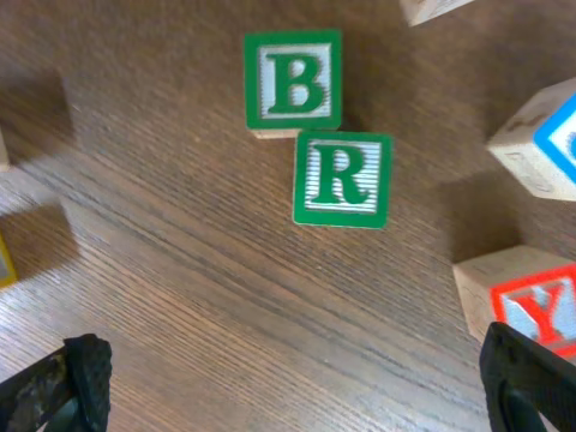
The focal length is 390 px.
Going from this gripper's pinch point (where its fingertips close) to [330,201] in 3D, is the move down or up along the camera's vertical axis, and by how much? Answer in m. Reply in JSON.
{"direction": "up", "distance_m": 0.039}

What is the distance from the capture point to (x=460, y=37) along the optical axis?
0.488ft

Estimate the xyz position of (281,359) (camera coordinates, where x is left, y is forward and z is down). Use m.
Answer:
(0.003, 0.163, 0.060)

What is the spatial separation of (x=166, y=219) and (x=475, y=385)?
146 mm

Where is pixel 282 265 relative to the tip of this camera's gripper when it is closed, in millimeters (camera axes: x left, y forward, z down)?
(0, 64, -14)

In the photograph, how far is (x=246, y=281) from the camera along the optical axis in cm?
16.1

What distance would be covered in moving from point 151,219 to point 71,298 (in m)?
0.050

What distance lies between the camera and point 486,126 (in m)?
0.151

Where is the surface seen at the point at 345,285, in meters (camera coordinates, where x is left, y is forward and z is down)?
(-0.023, 0.159, 0.028)

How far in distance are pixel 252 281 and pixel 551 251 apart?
0.120 m

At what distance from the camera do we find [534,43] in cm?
14.8

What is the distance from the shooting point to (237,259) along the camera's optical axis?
16.0 cm

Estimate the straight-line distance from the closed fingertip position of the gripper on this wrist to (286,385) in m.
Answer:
0.079

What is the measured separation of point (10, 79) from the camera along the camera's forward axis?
156mm

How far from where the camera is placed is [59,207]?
6.31 inches

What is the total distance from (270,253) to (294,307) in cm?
2.5

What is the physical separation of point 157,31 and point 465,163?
132 millimetres

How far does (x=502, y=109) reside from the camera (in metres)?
0.150

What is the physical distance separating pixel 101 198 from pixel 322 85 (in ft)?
0.331

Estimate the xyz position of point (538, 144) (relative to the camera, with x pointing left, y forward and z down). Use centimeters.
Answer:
(-7.8, 12.1, -2.2)

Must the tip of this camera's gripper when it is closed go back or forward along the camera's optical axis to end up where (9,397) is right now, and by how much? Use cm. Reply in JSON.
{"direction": "back", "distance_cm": 3.1}

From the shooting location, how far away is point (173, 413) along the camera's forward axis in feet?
0.549
